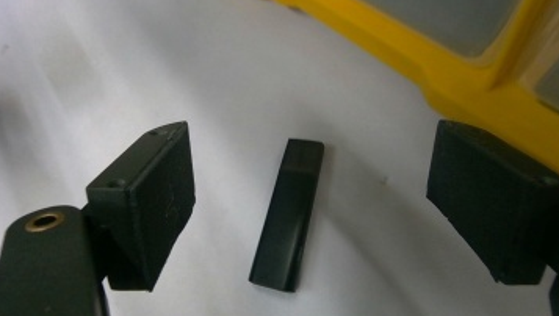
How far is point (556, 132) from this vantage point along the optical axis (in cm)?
10.4

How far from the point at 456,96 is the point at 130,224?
0.360ft

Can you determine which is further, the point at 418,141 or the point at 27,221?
the point at 418,141

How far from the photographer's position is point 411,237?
0.13 metres

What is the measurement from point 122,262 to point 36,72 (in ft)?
0.71

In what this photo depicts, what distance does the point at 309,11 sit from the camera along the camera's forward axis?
0.539ft

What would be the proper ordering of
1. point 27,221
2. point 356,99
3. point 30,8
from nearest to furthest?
point 27,221, point 356,99, point 30,8

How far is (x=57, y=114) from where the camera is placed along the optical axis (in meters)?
0.20

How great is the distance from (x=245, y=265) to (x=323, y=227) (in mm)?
35

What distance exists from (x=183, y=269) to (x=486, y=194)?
11.7 cm

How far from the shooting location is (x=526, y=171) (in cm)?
7.0

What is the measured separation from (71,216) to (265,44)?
0.14 m

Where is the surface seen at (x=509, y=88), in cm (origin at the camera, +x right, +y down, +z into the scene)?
(7.8, -2.4, 11.2)

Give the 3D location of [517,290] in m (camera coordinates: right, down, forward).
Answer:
(0.078, 0.044, 0.110)

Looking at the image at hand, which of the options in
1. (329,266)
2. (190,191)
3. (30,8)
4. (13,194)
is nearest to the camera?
(190,191)

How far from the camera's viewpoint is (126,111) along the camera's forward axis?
0.19m

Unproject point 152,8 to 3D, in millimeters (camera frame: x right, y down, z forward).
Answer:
(-83, -98, 221)

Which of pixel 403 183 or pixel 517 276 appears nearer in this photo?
pixel 517 276

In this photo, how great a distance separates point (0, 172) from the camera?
0.20m

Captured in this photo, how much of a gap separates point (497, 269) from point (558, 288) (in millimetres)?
11

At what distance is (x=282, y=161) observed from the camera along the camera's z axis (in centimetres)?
14.5

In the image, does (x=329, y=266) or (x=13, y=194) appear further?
(x=13, y=194)

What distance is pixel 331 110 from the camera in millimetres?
155
